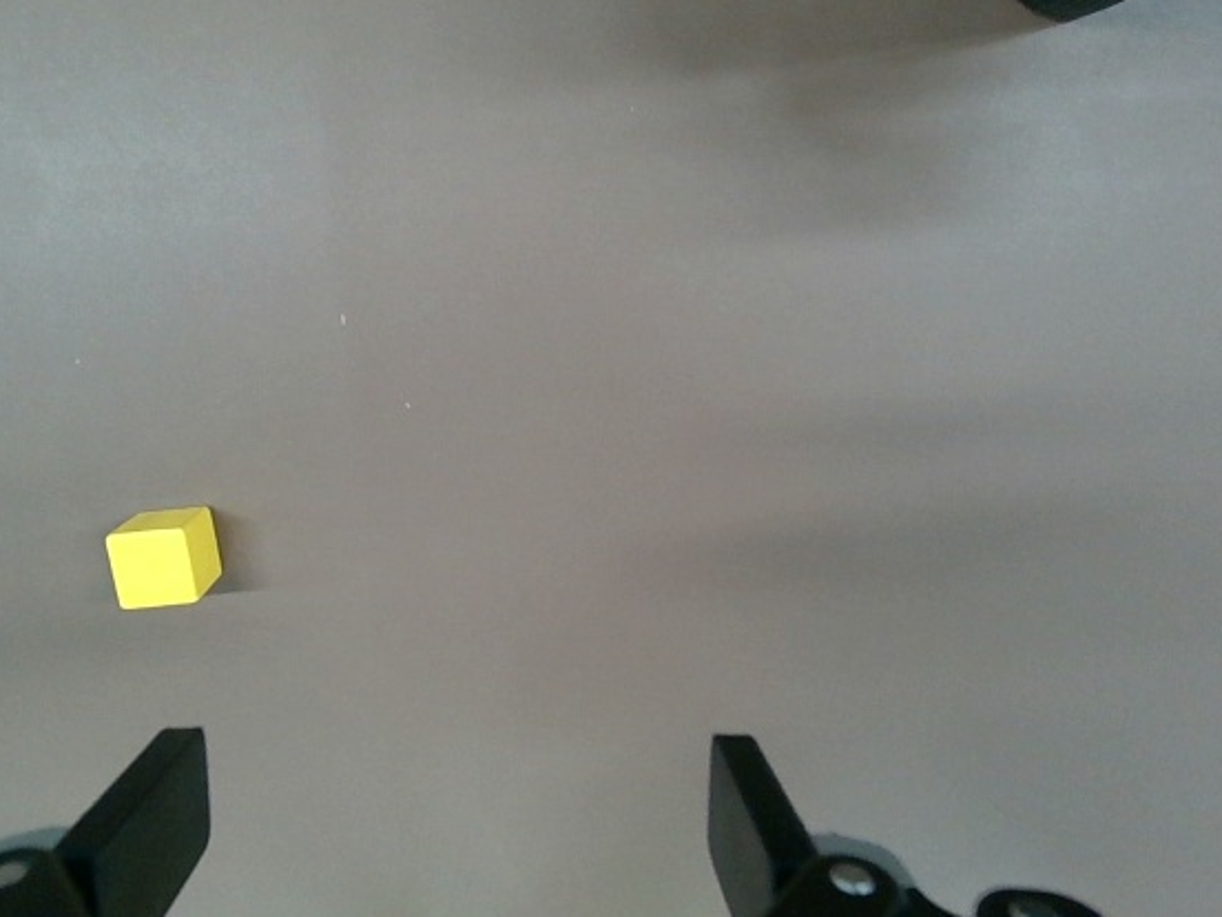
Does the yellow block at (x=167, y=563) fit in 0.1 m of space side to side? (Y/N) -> Y.
